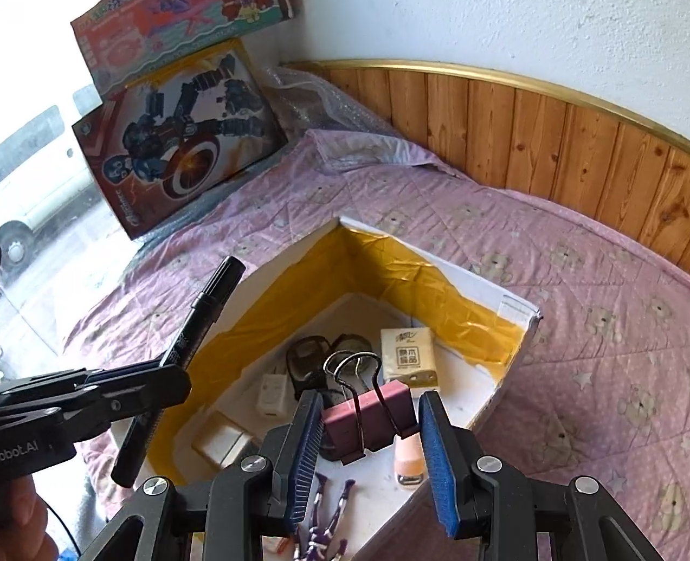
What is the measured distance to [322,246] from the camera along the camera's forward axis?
0.358 metres

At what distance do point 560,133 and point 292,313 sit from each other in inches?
20.03

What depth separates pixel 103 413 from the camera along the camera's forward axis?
0.106 meters

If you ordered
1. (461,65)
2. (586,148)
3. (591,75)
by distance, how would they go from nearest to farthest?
(591,75)
(586,148)
(461,65)

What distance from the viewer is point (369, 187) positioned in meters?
0.629

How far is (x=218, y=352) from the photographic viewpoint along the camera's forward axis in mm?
310

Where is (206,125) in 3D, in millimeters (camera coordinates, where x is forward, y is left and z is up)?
(671, 324, 365)

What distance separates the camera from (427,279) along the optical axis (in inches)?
12.40

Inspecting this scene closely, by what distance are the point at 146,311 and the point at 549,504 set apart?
570 mm

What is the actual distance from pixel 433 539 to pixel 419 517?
24 millimetres

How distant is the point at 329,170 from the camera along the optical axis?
2.255ft

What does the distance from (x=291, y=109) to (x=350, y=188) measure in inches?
12.47

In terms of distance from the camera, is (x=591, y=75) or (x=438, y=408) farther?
(x=591, y=75)

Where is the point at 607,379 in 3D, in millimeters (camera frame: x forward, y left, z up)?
(284, -302, -107)

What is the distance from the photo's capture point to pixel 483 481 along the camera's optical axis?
67 millimetres

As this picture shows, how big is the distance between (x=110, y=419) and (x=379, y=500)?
23.6cm

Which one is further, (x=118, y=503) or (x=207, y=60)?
(x=207, y=60)

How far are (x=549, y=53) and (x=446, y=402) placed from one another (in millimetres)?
545

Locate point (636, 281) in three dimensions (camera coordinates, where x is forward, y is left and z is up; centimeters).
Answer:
(37.8, -45.5, 1.3)

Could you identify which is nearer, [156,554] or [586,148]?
[156,554]

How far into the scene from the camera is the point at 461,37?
458 mm

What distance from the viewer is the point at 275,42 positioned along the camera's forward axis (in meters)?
0.736

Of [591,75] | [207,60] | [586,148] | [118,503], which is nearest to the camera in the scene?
[118,503]
